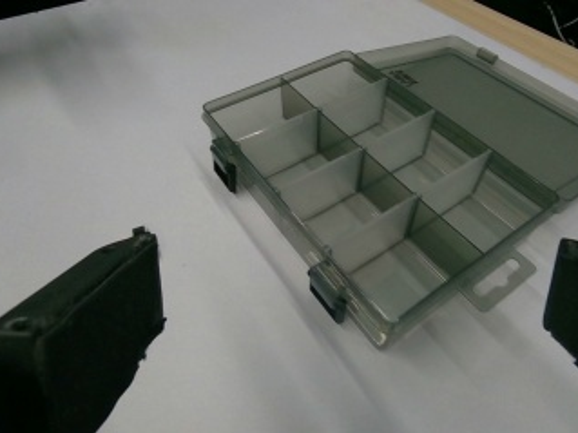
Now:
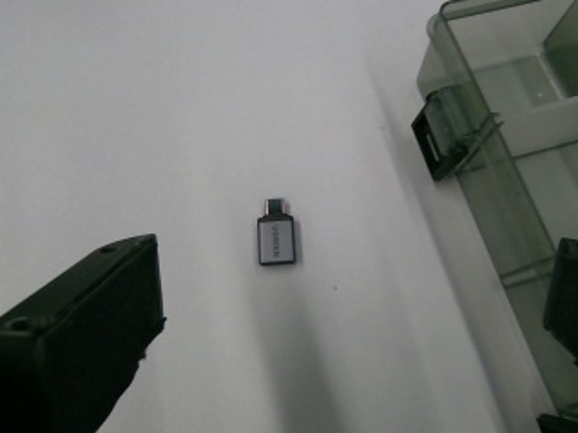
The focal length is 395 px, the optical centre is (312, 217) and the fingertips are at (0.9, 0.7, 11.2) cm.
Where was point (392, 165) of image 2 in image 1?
[206, 192]
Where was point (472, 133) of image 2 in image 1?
[231, 156]
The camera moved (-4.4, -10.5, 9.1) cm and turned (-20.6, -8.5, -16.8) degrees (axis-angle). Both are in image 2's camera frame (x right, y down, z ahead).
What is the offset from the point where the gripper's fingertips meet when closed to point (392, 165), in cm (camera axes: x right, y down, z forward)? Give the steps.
Same point in image 1: (206, 192)
Lens distortion: small
Without the rotation = (206, 192) rotated by (20.6, 8.5, 16.8) degrees = (293, 20)
Disparity in y = 20 − 165 = -145 px
Pixels from centre = 20 − 217 = -197 px
Depth = (focal length × move down − pixels from centre × move ahead) / disparity = (395 × (-10.5) − (-197) × 9.1) / (-145) = (-4147.5 − (-1792.7)) / (-145) = -2354.8 / (-145) = 16.2 cm
Right of the camera = (x − centre x) × depth / focal length = (392 − 312) × 16.2 / 395 = 3.3 cm
Down from the camera = (y − centre y) × depth / focal length = (165 − 217) × 16.2 / 395 = -2.1 cm
Offset = (right, down, depth) − fingertips = (3.3, -2.1, 16.2) − (0.9, 0.7, 11.2) = (2.4, -2.8, 5.0) cm
Between the fingers? no
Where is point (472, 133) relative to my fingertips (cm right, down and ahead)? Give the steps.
Same point in image 1: (231, 156)
Lens distortion: small
Without the rotation = (231, 156) rotated by (20.6, 8.5, 16.8) degrees = (330, -17)
Disparity in y = -17 − 133 = -150 px
Pixels from centre = -17 − 217 = -234 px
Depth = (focal length × move down − pixels from centre × move ahead) / disparity = (395 × (-10.5) − (-234) × 9.1) / (-150) = (-4147.5 − (-2129.4)) / (-150) = -2018.1 / (-150) = 13.5 cm
Right of the camera = (x − centre x) × depth / focal length = (472 − 312) × 13.5 / 395 = 5.5 cm
Down from the camera = (y − centre y) × depth / focal length = (133 − 217) × 13.5 / 395 = -2.9 cm
Offset = (right, down, depth) − fingertips = (5.5, -2.9, 13.5) − (0.9, 0.7, 11.2) = (4.6, -3.6, 2.3) cm
Between the fingers? no
